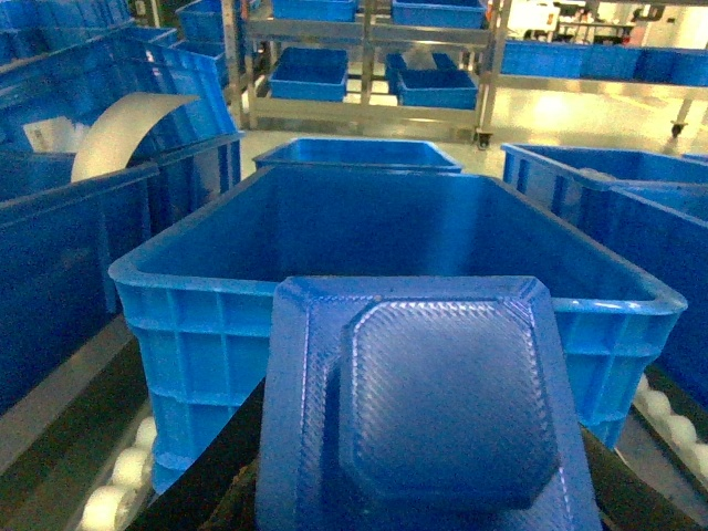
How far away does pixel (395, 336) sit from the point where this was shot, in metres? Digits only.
0.062
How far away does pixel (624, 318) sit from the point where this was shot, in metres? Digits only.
0.231
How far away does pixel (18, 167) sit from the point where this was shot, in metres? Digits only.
0.580
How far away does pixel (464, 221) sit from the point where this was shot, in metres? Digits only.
0.624
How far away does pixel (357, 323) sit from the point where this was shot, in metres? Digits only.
0.061
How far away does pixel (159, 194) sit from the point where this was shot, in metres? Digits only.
0.629
